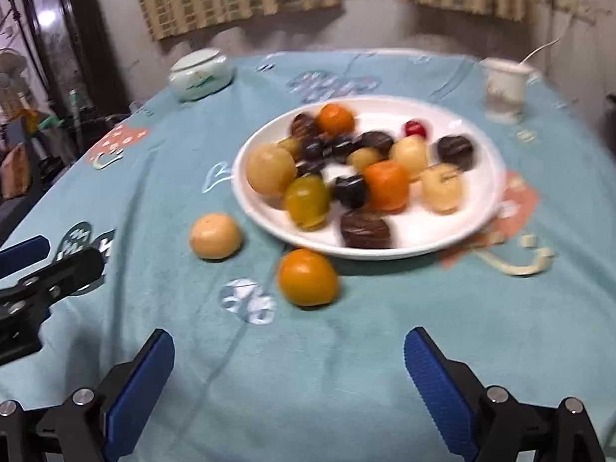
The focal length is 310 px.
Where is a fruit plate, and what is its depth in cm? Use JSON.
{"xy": [421, 231], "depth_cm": 23.1}
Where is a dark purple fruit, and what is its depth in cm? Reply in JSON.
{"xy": [351, 193], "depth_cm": 22.5}
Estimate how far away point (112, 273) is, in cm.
27.0
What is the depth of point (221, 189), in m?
0.321
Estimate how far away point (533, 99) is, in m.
0.346
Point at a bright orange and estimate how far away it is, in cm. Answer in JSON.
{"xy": [388, 179], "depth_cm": 23.2}
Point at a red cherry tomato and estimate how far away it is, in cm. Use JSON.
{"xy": [413, 128], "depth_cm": 29.3}
